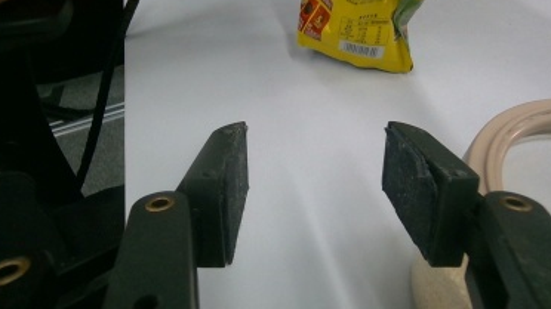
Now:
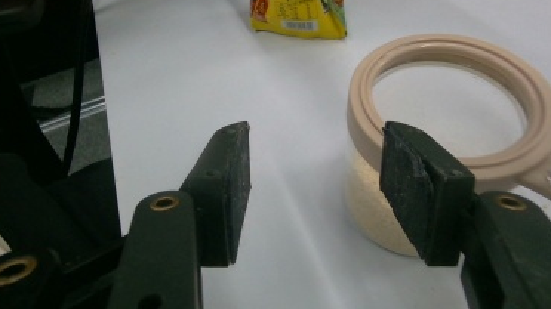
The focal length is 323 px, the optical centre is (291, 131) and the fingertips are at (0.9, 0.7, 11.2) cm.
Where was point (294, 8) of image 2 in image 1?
[363, 28]
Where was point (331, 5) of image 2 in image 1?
[400, 32]
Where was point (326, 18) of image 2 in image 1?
[394, 46]
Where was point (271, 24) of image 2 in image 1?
[325, 43]
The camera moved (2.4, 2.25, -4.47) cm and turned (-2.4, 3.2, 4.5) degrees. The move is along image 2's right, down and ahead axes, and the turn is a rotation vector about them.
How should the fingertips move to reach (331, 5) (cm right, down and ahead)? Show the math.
Same point in image 1: (400, 32)
Lens distortion: small
Without the rotation = (400, 32) rotated by (2.4, -3.2, -4.5) degrees = (373, 11)
Shift in x = 373 − 331 = 42 px
Pixels from centre = 373 − 291 = 82 px
Depth = (focal length × move right − pixels from centre × move ahead) ÷ shift = (323 × 2.4 − 82 × (-4.47)) ÷ 42 = (775.2 − (-366.54)) ÷ 42 = 1141.74 ÷ 42 = 27.2 cm
Right of the camera = (x − centre x) × depth ÷ focal length = (331 − 291) × 27.2 ÷ 323 = 3.4 cm
Down from the camera = (y − centre y) × depth ÷ focal length = (5 − 131) × 27.2 ÷ 323 = -10.6 cm
From the fingertips = (right, down, depth) − fingertips = (3.4, -10.6, 27.2) − (0.9, 0.7, 11.2) = (2.5, -11.3, 16.0) cm
Between the fingers? no
